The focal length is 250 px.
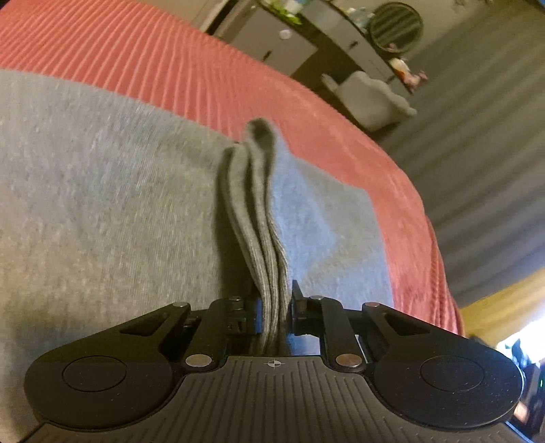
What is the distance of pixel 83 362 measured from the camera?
5.1 cm

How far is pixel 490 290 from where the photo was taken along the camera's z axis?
91.0 centimetres

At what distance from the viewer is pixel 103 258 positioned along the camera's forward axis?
4.28 inches

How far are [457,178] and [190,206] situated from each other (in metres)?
1.486

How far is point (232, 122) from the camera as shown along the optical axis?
239mm

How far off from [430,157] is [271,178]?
60.02 inches

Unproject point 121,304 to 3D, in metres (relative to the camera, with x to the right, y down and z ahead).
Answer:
(-0.077, 0.038, 0.106)

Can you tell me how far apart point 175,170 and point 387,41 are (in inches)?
78.17

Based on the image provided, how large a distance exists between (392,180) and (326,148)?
28.7 centimetres

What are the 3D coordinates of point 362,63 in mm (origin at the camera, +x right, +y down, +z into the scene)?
(500, -947, 1188)

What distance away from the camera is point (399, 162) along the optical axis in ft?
4.784

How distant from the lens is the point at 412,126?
1430 millimetres

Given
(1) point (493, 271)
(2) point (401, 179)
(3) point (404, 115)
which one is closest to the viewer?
(2) point (401, 179)

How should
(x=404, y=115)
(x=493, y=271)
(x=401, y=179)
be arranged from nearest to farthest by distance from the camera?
(x=401, y=179)
(x=493, y=271)
(x=404, y=115)

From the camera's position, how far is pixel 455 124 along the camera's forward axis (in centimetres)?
118.8

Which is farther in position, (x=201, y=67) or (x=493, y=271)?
(x=493, y=271)

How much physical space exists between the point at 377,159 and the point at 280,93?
313mm

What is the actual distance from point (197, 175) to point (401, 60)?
2.039 meters

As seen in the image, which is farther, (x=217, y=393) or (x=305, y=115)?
(x=305, y=115)

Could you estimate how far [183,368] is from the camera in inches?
2.38

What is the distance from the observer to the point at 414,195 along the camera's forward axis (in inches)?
26.16

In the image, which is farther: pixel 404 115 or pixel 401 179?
pixel 404 115

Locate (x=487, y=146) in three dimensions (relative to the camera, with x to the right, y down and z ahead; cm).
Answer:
(119.8, -45.9, 101.7)
